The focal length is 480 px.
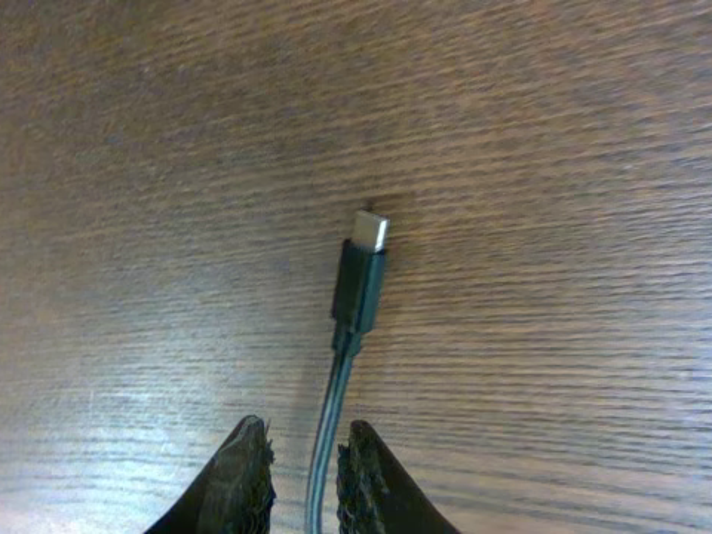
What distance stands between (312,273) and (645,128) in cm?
7.2

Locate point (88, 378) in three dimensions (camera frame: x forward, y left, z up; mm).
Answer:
(156, 92, -38)

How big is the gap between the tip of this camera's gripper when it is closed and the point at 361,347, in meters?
0.031

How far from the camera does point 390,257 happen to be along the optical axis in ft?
0.361

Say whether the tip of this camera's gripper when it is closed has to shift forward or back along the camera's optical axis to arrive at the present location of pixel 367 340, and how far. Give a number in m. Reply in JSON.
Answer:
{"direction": "forward", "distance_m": 0.024}

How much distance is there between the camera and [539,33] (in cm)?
8.8

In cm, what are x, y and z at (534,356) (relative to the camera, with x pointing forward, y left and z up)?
(10.8, -3.8, -1.9)

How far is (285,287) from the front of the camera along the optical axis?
121mm

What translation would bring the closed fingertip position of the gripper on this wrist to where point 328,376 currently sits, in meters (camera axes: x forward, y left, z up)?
(0.031, -0.002, 0.006)

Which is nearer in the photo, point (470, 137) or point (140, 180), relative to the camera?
point (470, 137)

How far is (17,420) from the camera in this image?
178mm

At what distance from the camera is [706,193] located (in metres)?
0.089

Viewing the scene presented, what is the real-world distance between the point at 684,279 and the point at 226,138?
0.099 m

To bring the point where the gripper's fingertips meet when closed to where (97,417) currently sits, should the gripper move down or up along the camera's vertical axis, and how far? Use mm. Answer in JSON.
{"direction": "down", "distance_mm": 19}

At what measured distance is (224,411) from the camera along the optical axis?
0.463ft

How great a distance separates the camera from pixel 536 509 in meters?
0.120

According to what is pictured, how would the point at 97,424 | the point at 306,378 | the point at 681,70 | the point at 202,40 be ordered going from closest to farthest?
the point at 681,70 < the point at 202,40 < the point at 306,378 < the point at 97,424

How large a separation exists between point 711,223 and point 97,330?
15.8cm

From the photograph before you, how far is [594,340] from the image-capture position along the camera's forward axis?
10.3 cm

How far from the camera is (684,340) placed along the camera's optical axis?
0.098 m

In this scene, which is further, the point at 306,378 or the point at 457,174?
the point at 306,378

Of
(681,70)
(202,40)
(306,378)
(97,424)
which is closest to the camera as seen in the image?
(681,70)

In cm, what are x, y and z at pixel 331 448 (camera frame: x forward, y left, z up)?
(13.2, 0.7, -5.0)

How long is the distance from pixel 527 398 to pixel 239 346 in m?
0.074

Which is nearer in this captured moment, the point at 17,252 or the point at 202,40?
the point at 202,40

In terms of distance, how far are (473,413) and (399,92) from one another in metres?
0.074
